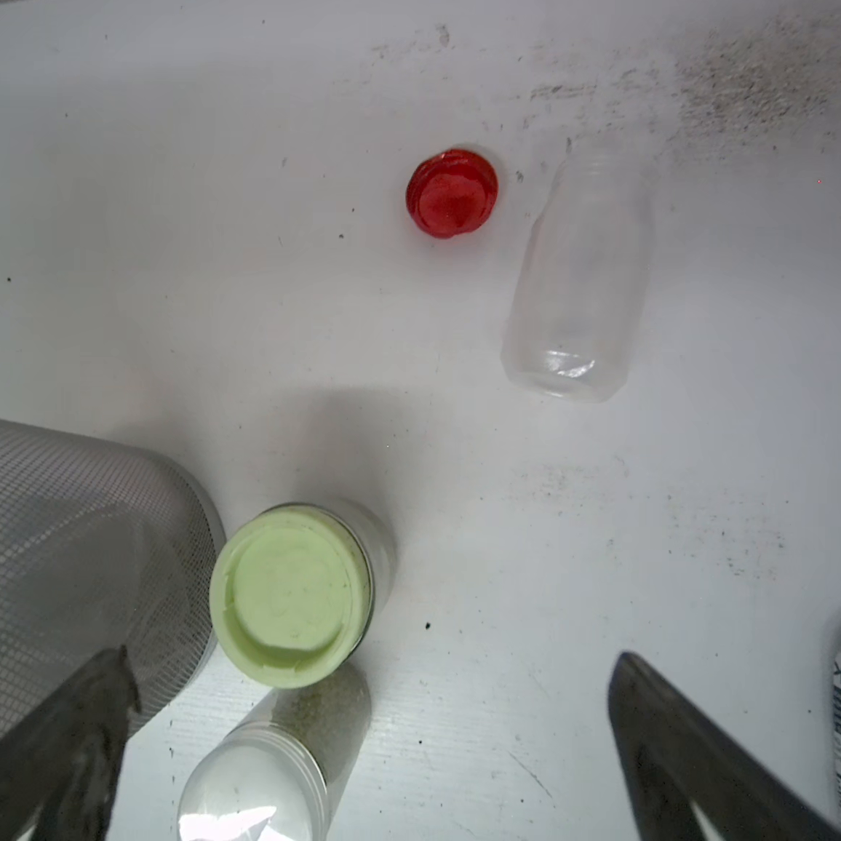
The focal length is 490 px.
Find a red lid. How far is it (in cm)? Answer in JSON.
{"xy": [454, 188], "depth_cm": 36.7}
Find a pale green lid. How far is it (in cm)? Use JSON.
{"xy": [289, 588], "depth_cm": 25.0}
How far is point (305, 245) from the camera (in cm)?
38.7
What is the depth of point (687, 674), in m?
0.30
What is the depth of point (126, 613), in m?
0.26
